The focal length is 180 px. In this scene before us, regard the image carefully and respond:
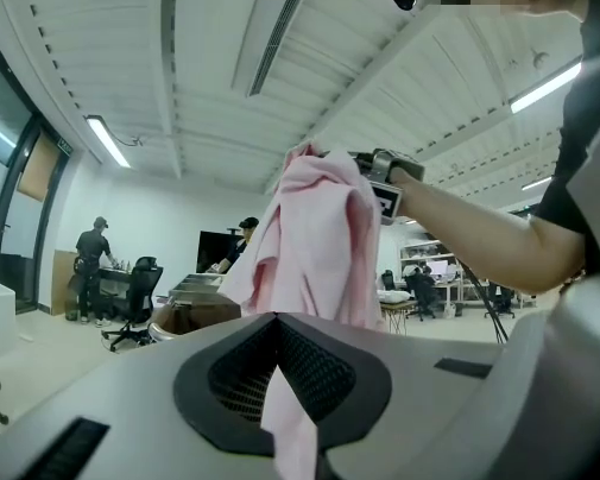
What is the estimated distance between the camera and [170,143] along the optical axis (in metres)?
1.859

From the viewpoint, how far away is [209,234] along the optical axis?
2.744 meters

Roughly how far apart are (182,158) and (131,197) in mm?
1262

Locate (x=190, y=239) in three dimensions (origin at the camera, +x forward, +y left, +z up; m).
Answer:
(3.005, 2.045, -0.022)

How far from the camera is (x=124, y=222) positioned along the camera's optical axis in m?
2.328

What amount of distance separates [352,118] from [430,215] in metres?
2.271

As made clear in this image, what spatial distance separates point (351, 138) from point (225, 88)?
1818 millimetres

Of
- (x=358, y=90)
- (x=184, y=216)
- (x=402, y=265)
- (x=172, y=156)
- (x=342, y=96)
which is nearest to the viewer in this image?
(x=358, y=90)

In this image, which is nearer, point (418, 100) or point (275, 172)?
point (418, 100)

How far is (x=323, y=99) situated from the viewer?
1.655m

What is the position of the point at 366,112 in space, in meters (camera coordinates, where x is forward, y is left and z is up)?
(1.805, -0.842, 1.506)

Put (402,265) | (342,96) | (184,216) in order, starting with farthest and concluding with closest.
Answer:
1. (402,265)
2. (184,216)
3. (342,96)

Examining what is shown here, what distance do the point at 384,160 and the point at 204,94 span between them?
217.9 centimetres

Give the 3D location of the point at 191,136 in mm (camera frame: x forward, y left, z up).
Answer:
(1992, 1504, 1456)

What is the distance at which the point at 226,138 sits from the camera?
7.227ft

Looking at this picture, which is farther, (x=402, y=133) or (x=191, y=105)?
(x=402, y=133)

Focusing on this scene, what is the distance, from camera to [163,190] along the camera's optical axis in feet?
9.026

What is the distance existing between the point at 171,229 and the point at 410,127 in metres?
4.214

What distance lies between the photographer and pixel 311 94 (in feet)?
5.198

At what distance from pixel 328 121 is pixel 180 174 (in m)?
2.723

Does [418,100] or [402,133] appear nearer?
[418,100]

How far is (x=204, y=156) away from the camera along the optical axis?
2568mm

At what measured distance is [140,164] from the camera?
95.25 inches
